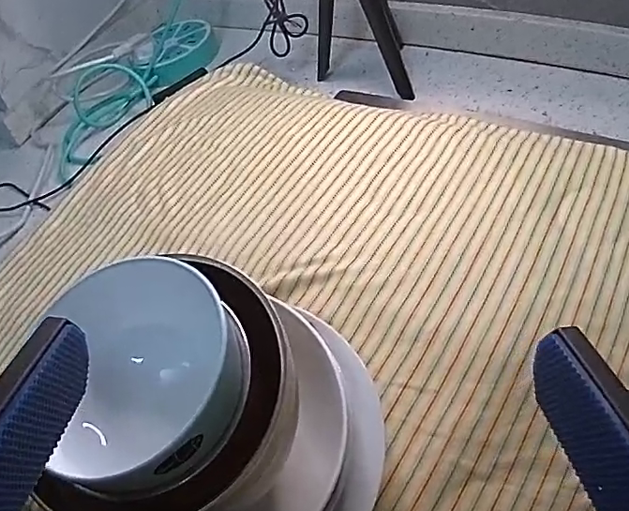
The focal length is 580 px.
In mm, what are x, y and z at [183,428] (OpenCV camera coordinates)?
(-47, 64, 203)

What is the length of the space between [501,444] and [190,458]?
0.166 metres

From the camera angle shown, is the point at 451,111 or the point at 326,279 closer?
the point at 326,279

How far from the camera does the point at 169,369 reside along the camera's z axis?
0.729 ft

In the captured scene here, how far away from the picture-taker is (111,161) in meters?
0.533

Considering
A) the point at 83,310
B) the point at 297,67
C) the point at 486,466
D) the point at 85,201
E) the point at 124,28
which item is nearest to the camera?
the point at 83,310

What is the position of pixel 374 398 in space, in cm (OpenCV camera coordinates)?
(3.1, 7.5, 29.7)

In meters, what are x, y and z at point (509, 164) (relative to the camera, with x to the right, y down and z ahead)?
(0.145, -0.065, 0.409)

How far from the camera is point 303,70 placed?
62.0cm

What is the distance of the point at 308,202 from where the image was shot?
1.424 ft

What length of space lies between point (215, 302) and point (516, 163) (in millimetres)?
271

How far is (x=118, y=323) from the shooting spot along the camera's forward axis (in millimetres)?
247

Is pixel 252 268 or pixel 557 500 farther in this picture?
pixel 252 268

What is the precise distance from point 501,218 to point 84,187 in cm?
37.6

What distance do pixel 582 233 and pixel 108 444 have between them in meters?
0.304

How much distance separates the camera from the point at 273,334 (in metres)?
0.248

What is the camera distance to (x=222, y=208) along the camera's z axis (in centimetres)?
45.5

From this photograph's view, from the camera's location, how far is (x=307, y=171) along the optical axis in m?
0.458

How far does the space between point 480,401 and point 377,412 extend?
0.059 metres

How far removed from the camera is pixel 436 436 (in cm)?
29.9

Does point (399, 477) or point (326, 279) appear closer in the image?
point (399, 477)

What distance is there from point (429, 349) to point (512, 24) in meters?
0.352

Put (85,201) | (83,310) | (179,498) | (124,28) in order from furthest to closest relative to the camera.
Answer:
(124,28)
(85,201)
(83,310)
(179,498)
